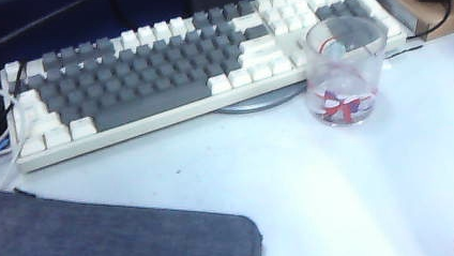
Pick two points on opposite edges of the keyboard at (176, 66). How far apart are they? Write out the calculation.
Physical size ≈ 43.4 cm
Opposite edges: (8, 120), (378, 3)
Size in pixels = √((378 - 8)² + (120 - 3)²) = 388 px
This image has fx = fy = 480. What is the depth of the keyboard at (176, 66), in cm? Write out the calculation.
Depth = focal length · physical size / size in pixels = 480 · 43.4 / 388 = 53.7 cm
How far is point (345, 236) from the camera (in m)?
0.419
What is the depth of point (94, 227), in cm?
40.6
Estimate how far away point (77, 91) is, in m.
0.503
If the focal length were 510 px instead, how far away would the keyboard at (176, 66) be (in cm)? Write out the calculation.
Depth = focal length · physical size / size in pixels = 510 · 43.4 / 388 = 57.0 cm
